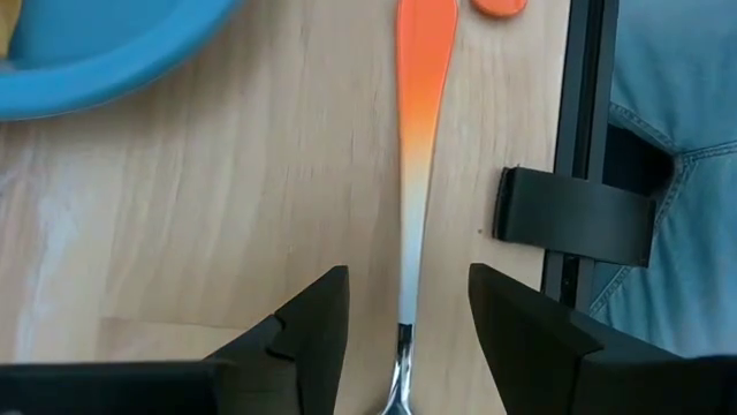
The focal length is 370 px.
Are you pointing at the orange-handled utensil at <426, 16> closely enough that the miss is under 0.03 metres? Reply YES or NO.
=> NO
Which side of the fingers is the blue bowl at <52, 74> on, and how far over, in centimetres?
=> 8.2 to the left
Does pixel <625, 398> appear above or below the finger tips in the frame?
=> below
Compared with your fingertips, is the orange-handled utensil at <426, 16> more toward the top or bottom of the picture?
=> top
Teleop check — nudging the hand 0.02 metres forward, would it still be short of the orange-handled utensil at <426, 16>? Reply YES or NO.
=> YES
